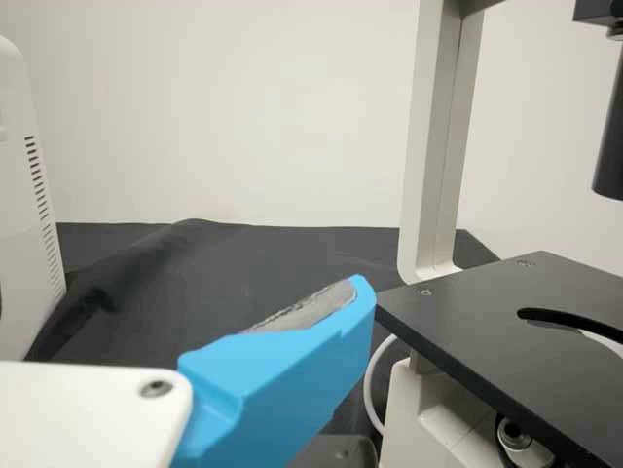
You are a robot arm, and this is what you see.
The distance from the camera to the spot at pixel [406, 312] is 282 millimeters.
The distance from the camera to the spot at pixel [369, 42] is 1078 millimeters.
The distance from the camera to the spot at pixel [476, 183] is 1144 millimeters.
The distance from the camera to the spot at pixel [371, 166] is 1187 millimeters.
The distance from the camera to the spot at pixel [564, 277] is 348 millimeters.
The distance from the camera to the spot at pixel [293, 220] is 1260 millimeters.
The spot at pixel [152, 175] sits 1255 millimeters from the camera.
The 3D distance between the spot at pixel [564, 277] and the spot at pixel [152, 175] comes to 1149 millimeters.
